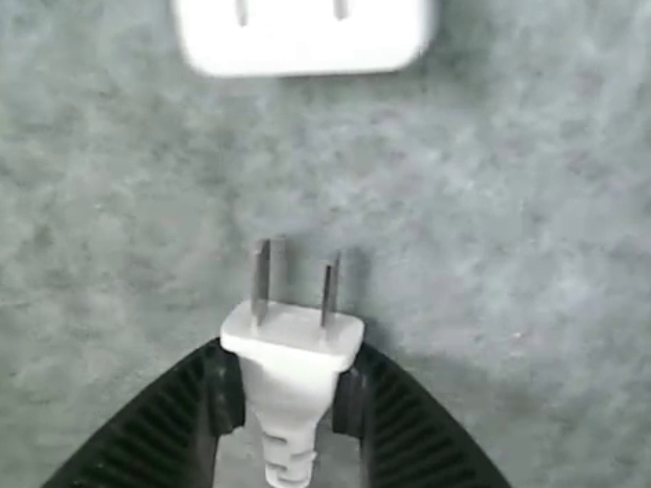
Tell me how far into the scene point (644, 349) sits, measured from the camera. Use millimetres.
109 millimetres
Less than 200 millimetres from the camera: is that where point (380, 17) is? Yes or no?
yes
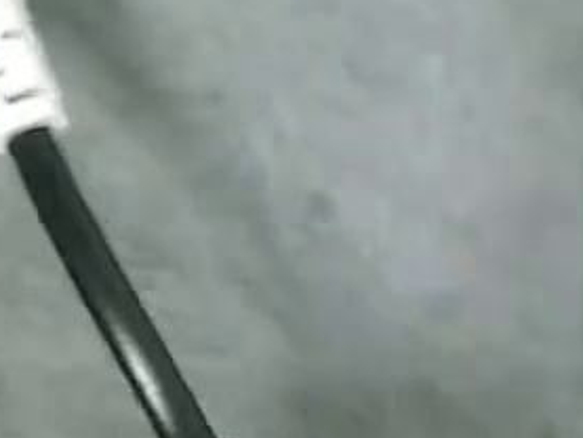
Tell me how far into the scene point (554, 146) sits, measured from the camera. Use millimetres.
154 millimetres
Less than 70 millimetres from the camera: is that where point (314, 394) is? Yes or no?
no
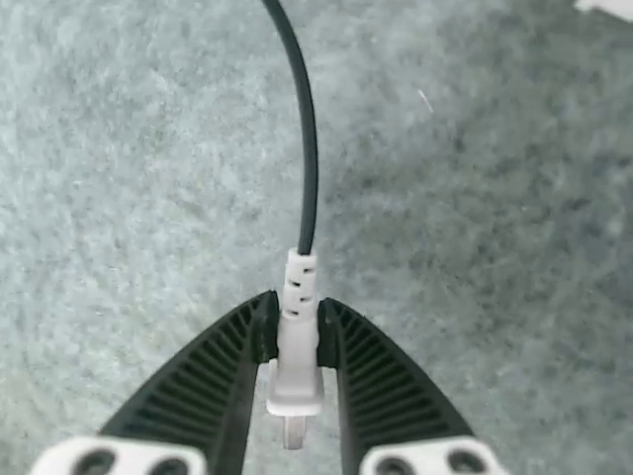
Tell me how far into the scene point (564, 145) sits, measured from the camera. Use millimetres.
124 millimetres
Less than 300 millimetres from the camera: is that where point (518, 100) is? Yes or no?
yes
